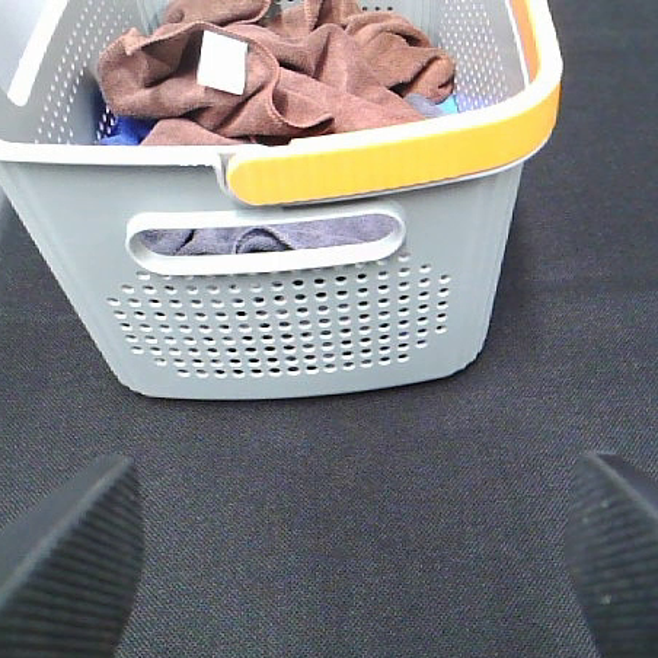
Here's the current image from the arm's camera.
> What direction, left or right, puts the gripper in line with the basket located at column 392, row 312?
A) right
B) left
A) right
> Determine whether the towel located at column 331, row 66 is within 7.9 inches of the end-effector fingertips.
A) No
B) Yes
A) No
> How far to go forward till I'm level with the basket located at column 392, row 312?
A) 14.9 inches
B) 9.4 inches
B) 9.4 inches
